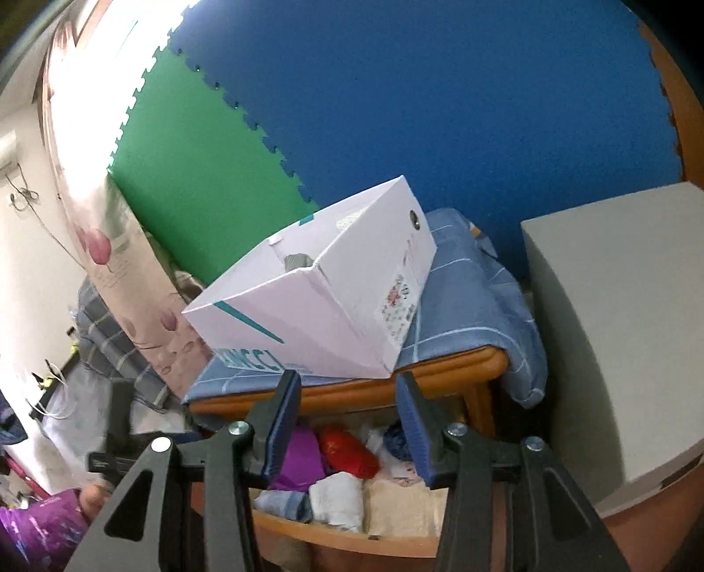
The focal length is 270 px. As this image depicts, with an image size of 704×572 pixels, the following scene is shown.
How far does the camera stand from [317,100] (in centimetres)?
41.7

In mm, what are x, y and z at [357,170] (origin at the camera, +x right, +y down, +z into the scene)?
(21, -277, 508)

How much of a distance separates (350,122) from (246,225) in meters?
0.401

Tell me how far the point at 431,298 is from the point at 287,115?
1.563 feet

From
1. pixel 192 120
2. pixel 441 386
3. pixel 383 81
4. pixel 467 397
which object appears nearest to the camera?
pixel 441 386

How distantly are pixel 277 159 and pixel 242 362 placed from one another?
45.5cm

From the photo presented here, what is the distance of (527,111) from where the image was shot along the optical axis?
0.311 m

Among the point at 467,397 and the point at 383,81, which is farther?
the point at 383,81

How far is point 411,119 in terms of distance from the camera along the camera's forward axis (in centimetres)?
40.3

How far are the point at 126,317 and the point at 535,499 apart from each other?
0.984 metres

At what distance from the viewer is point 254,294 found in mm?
206

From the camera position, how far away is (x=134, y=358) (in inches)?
32.94

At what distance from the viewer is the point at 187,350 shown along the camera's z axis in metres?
0.769

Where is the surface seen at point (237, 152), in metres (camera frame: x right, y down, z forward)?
(-0.263, -0.365, 0.535)

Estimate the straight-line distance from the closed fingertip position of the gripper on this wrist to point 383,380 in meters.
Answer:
0.101

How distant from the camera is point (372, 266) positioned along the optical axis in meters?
0.217

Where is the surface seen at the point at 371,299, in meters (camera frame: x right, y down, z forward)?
(0.019, -0.003, 0.208)

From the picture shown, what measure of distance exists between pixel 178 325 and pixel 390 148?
797 millimetres

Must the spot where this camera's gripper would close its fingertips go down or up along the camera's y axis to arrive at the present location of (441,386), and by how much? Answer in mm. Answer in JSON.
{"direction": "down", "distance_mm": 30}

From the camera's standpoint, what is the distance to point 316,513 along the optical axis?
0.312m

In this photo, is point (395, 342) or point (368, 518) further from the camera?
point (368, 518)

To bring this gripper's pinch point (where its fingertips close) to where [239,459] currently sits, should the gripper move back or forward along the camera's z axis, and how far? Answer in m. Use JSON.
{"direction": "back", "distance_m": 0.059}

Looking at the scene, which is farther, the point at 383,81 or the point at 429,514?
the point at 383,81

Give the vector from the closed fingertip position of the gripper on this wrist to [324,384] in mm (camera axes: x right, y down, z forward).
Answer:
(-23, 40, 120)

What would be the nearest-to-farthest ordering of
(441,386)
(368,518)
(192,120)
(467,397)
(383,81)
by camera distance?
(441,386) < (467,397) < (368,518) < (383,81) < (192,120)

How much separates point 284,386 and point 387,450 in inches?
12.52

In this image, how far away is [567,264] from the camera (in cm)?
23.1
